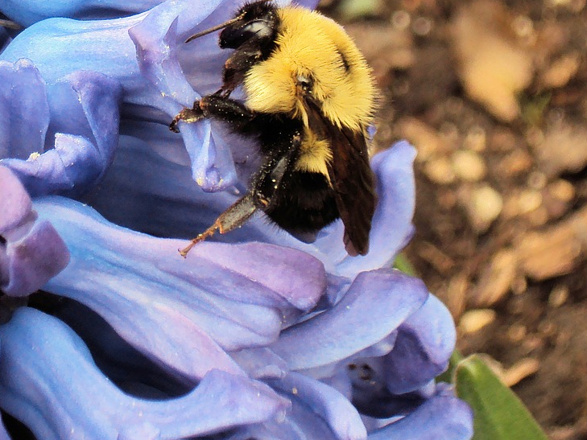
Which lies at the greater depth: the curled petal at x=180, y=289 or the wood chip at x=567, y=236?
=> Ranking the curled petal at x=180, y=289 and the wood chip at x=567, y=236 by depth, the farther comes out as the wood chip.
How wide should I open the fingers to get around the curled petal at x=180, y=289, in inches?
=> A grasp on the curled petal at x=180, y=289 requires a jaw opening of about 0.3 inches.
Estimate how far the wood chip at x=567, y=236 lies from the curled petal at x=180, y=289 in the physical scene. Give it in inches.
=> Straight-line distance, the curled petal at x=180, y=289 to the wood chip at x=567, y=236: 5.4 inches.
